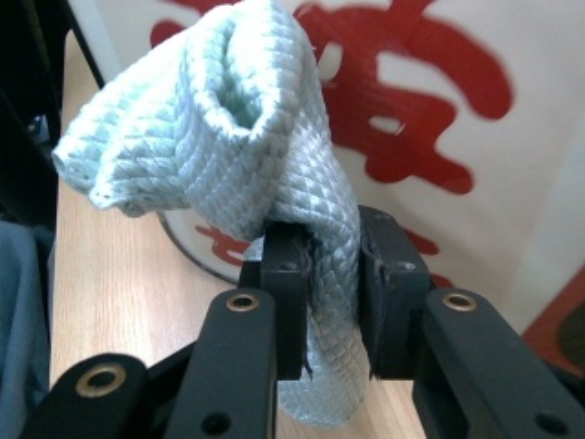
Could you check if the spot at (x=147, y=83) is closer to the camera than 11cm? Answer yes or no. yes
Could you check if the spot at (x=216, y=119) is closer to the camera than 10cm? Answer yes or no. yes
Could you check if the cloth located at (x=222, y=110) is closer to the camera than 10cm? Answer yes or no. yes
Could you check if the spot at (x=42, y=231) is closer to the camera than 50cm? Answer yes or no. yes
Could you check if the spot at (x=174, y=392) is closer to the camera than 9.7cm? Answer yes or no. yes
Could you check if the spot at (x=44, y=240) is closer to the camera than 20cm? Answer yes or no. no
